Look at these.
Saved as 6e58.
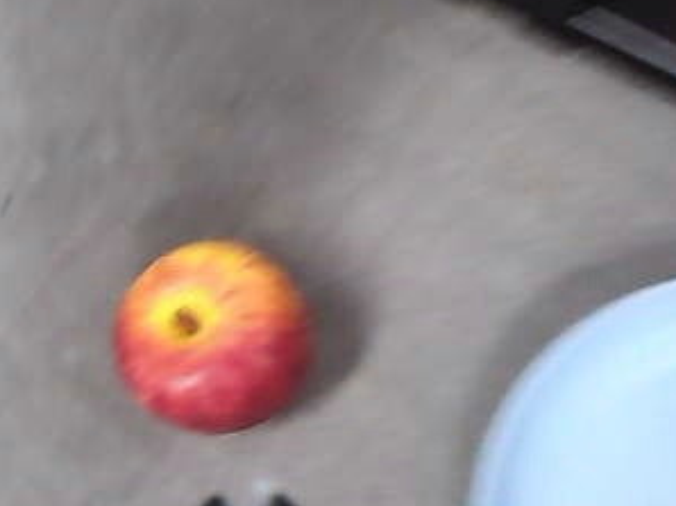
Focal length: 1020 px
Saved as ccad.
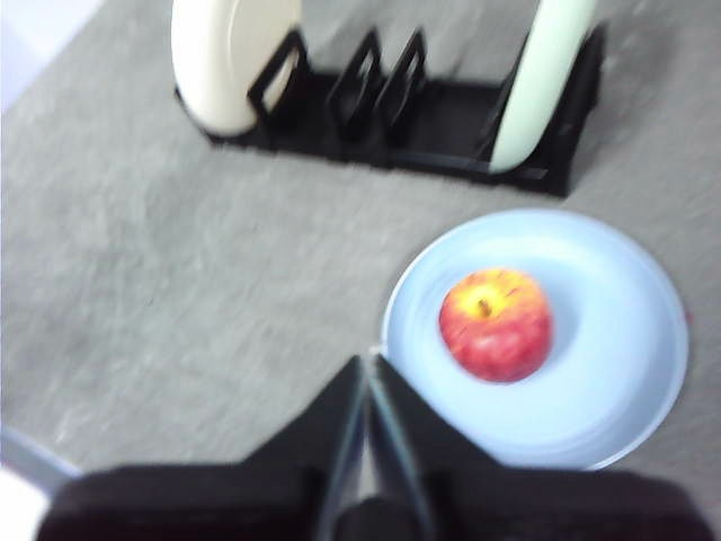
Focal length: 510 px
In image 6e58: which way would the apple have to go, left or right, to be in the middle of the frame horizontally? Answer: right
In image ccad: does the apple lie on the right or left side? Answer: right
